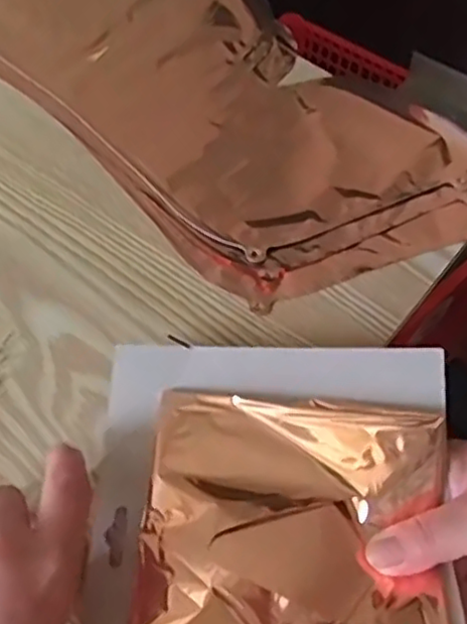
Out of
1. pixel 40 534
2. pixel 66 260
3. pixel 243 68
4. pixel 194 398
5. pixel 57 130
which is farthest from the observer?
pixel 243 68

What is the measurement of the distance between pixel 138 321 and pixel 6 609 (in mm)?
192

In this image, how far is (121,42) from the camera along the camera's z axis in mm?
524

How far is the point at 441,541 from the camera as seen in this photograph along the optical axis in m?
0.29

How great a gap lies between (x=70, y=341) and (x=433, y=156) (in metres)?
0.28

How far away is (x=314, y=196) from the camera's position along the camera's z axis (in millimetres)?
442

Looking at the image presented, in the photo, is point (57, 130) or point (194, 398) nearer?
point (194, 398)

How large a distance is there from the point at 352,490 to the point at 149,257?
0.615 feet

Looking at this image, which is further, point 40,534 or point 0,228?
point 0,228

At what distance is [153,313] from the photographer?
1.292ft

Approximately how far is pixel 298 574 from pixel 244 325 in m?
0.15

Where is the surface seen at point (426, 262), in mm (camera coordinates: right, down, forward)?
(118, -30, 429)

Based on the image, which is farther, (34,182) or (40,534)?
(34,182)

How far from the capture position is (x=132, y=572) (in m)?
0.30

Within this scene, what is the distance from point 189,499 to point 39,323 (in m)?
0.14

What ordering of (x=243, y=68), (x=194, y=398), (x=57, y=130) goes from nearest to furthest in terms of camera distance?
(x=194, y=398), (x=57, y=130), (x=243, y=68)

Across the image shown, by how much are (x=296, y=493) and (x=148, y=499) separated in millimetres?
68

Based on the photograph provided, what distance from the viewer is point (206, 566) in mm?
288

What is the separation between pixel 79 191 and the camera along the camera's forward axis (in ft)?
1.44

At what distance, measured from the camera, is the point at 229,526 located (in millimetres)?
297

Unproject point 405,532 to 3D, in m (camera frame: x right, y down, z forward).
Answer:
(0.076, 0.098, 0.301)

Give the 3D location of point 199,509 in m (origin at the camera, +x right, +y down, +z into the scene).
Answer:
(-0.015, 0.089, 0.303)

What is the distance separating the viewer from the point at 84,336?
0.38 meters
